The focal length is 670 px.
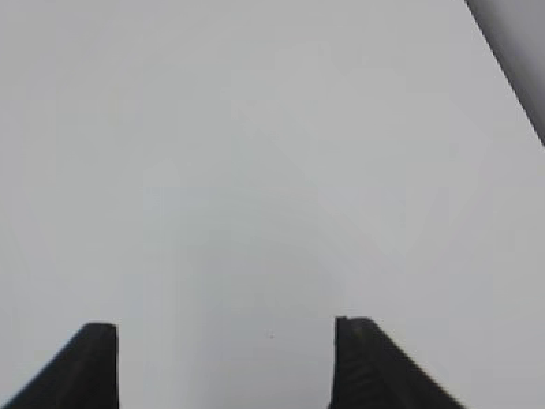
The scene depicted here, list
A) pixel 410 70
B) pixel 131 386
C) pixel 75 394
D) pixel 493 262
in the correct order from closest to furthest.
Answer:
pixel 75 394, pixel 131 386, pixel 493 262, pixel 410 70

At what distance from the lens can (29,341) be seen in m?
0.36

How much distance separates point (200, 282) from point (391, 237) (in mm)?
124

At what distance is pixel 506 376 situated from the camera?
0.38m

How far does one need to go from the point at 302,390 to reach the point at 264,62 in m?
0.26

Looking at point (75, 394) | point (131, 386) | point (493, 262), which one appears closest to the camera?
point (75, 394)

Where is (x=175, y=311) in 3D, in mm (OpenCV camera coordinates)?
(-56, 62, 382)

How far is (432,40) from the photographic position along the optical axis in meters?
0.54

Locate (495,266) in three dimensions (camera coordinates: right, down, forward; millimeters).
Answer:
(135, 38, 418)

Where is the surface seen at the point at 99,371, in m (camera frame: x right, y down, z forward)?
(-0.026, 0.025, 0.100)

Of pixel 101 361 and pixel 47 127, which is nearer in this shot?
pixel 101 361

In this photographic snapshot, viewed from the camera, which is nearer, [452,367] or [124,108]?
[452,367]

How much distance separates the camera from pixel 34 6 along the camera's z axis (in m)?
0.53

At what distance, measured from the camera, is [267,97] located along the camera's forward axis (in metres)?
0.49

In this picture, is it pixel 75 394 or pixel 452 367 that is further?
pixel 452 367

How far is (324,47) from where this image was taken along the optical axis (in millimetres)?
529

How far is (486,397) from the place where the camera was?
368mm

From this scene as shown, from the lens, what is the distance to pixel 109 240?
407 millimetres

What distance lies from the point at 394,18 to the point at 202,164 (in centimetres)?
21.8

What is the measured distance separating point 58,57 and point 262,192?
0.19 metres

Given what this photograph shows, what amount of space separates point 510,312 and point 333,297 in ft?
0.34

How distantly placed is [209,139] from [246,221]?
73 mm

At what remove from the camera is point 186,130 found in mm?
465
